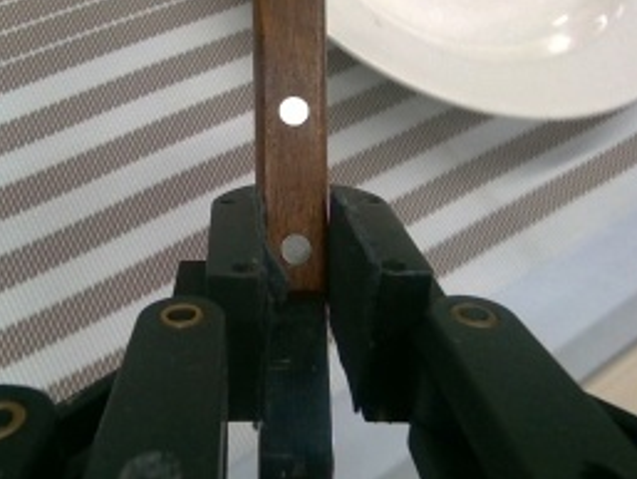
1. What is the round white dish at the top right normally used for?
It is used for holding or serving food.
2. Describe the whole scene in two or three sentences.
A dark gripper is closed around a brown wooden handle with two round metal rivets. Beneath it is a surface with white and brownish-grey stripes. Part of a shiny white dish is visible at the top right.
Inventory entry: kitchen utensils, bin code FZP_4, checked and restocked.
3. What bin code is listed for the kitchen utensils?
FZP_4
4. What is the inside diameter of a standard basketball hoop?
About 46 cm (18 inches)
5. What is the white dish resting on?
A striped mat or cloth
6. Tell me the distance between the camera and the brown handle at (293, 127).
10.0 centimeters
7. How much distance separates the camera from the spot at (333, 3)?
19.4 centimeters
